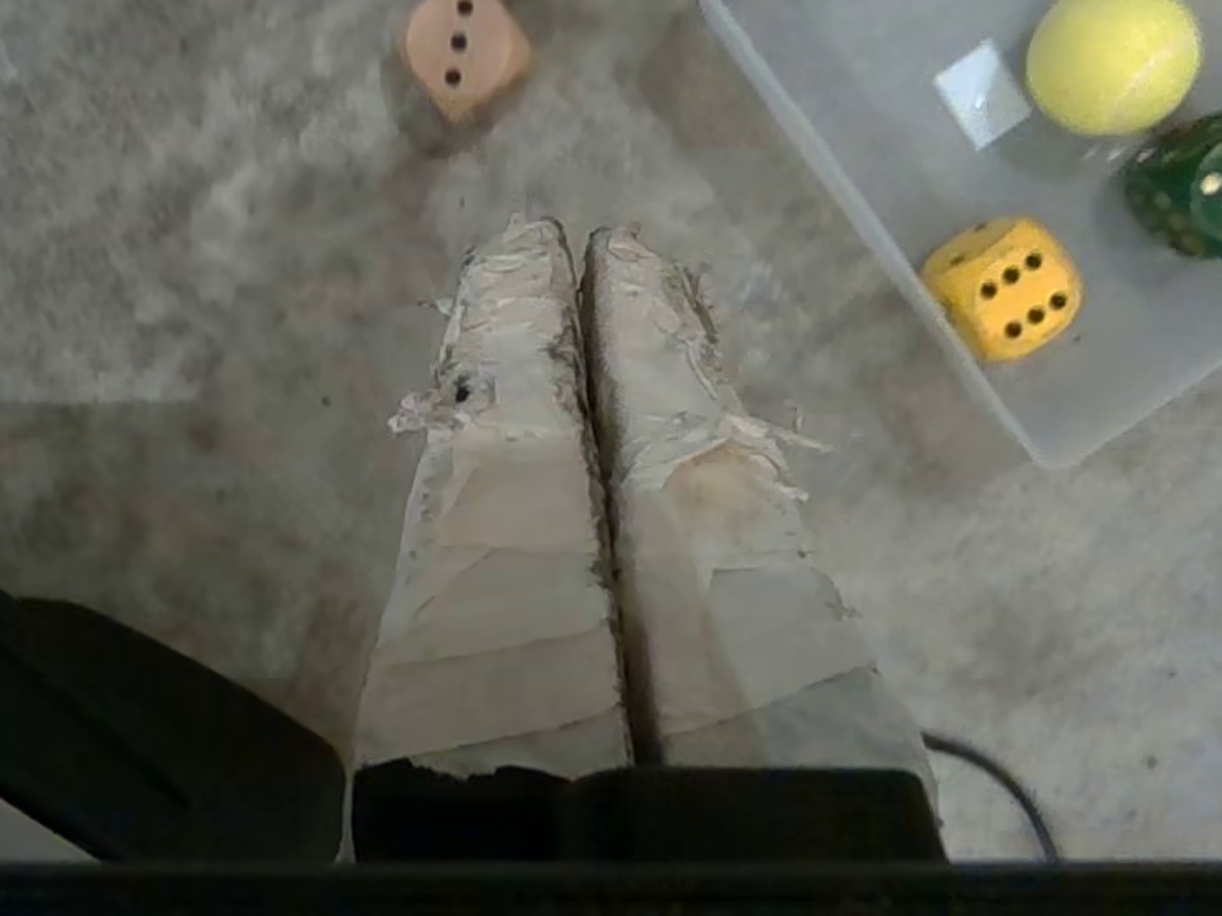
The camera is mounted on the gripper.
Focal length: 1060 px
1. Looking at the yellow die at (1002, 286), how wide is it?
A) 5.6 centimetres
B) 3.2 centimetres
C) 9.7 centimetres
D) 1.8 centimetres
A
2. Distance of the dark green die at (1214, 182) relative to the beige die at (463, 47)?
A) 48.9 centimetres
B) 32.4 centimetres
B
